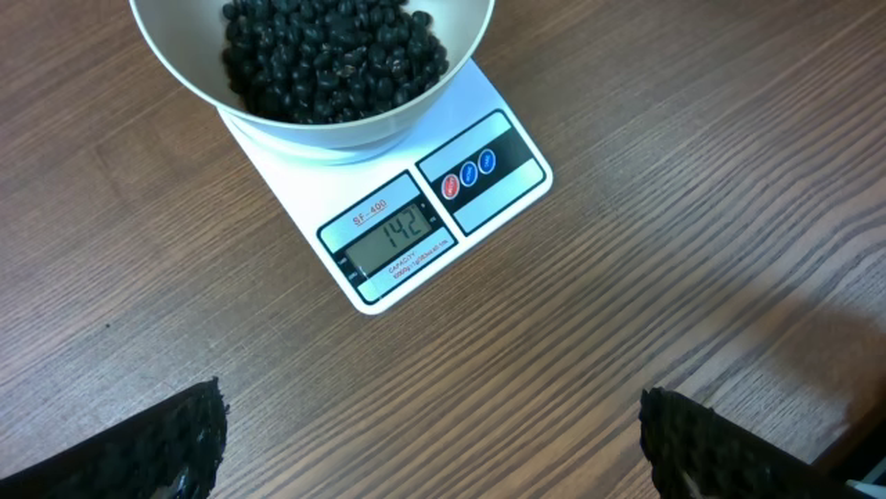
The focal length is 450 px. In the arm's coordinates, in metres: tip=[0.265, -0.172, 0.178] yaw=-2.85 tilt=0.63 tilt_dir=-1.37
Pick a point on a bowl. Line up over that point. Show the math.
Bowl: pixel (320, 132)
Spot straight below the gripper: (422, 356)
Offset right in the picture ≈ -0.048 m
Offset up in the picture ≈ 0.100 m
Picture right, in the arm's axes = (cos(yaw), sin(yaw)) = (cos(-2.85), sin(-2.85)) = (-0.958, -0.287)
Picture up, in the arm's axes = (-sin(yaw), cos(yaw)) = (0.287, -0.958)
Move = offset right × picture right + offset up × picture up = -0.048 × (-0.958, -0.287) + 0.100 × (0.287, -0.958) = (0.075, -0.082) m
Goal = tip + move = (0.265, -0.172) + (0.075, -0.082) = (0.340, -0.254) m
Length of the move = √(0.075² + (-0.082)²) = 0.111 m
Lined up to begin with (within 0.02 m)? 0.111 ≥ 0.02, so no
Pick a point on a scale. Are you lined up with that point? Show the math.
Scale: pixel (533, 172)
Spot straight below the gripper: (422, 356)
Offset right in the picture ≈ 0.068 m
Offset up in the picture ≈ 0.116 m
Picture right, in the arm's axes = (cos(yaw), sin(yaw)) = (cos(-2.85), sin(-2.85)) = (-0.958, -0.287)
Picture up, in the arm's axes = (-sin(yaw), cos(yaw)) = (0.287, -0.958)
Move = offset right × picture right + offset up × picture up = 0.068 × (-0.958, -0.287) + 0.116 × (0.287, -0.958) = (-0.032, -0.131) m
Goal = tip + move = (0.265, -0.172) + (-0.032, -0.131) = (0.233, -0.303) m
Length of the move = √((-0.032)² + (-0.131)²) = 0.135 m
Lined up (within 0.02 m)? 0.135 ≥ 0.02, so no
